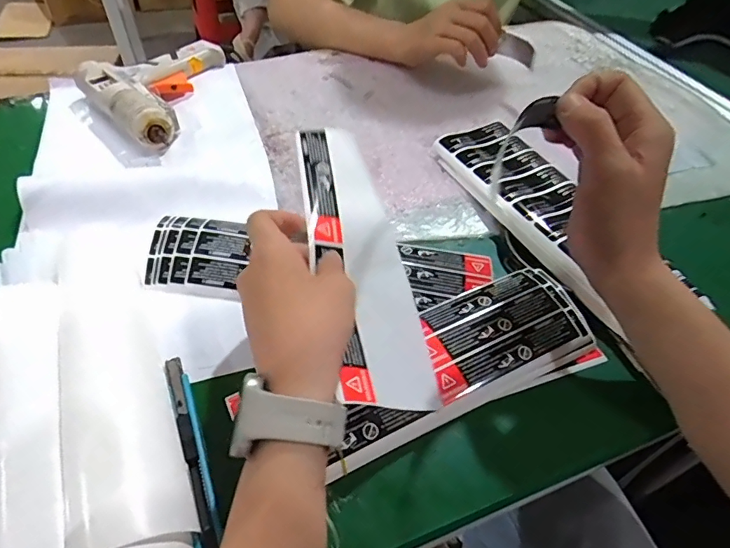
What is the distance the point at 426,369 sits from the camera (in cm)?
32.2

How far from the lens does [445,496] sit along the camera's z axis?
0.943 feet

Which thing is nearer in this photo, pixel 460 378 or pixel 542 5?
pixel 460 378

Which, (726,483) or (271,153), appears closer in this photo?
(726,483)

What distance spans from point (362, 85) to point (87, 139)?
31.9 cm

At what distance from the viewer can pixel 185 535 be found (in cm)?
25.4

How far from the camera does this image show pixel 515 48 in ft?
1.82

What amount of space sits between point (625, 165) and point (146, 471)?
1.044 feet

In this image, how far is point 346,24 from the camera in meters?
0.64

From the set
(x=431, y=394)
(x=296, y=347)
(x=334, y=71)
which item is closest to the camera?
(x=296, y=347)

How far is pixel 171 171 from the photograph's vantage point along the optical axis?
18.26 inches

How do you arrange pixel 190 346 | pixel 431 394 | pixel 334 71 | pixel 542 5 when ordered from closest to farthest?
1. pixel 431 394
2. pixel 190 346
3. pixel 334 71
4. pixel 542 5

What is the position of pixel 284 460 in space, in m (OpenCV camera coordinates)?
(-0.038, 0.087, 0.224)

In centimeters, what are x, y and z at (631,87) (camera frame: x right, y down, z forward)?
(15.4, -10.8, 27.7)

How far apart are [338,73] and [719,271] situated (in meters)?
0.48

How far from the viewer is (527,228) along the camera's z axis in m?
0.41

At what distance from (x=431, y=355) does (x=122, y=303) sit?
0.23m

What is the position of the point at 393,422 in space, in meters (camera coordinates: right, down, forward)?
(0.018, 0.094, 0.301)

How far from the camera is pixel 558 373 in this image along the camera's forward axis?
1.118 feet

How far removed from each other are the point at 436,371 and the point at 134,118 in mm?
386

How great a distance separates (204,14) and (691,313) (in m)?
2.52

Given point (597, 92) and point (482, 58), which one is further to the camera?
point (482, 58)

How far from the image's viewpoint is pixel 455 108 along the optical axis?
0.55 meters
